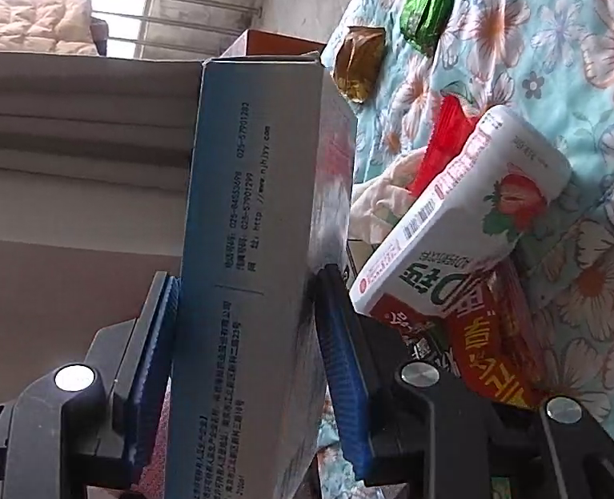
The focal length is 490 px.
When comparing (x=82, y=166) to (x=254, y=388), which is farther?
(x=82, y=166)

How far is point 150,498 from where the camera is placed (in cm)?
29.3

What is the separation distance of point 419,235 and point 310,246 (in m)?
0.18

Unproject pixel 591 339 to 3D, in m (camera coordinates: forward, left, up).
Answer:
(0.259, -0.172, -0.060)

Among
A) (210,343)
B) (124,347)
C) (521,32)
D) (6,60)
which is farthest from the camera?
(6,60)

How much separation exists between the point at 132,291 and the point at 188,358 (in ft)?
5.10

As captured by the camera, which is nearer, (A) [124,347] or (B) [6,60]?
(A) [124,347]

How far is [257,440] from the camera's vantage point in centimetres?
12.0

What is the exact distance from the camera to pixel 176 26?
7.699 feet

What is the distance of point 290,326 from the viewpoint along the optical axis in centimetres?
11.3

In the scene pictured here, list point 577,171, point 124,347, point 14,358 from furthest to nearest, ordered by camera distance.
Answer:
point 14,358 → point 577,171 → point 124,347

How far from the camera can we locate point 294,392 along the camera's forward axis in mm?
122

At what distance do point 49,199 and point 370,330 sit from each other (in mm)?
1553

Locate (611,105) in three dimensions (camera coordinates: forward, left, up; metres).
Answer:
(0.230, -0.174, 0.071)

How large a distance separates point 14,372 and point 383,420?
2.02 m

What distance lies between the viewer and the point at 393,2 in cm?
43.5

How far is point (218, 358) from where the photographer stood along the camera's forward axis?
0.12 metres

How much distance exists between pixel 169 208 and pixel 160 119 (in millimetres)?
302

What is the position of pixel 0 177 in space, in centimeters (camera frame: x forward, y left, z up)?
(136.1, 98.7, 20.4)

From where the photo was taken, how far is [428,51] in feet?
1.25

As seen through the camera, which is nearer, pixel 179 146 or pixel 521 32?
pixel 521 32

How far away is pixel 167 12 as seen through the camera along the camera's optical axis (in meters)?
2.26

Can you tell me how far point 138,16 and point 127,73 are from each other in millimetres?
1125
